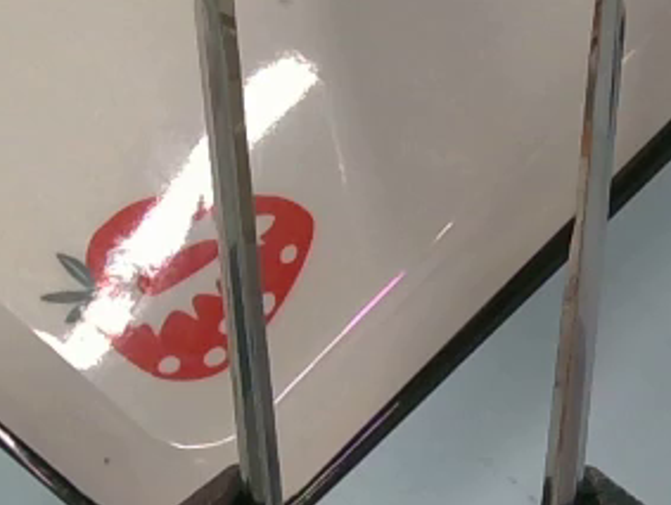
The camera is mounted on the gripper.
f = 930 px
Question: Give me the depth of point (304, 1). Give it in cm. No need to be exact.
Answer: approx. 22 centimetres

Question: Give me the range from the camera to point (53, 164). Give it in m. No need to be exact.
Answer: approx. 0.24 metres

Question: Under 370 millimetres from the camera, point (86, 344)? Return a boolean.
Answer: true

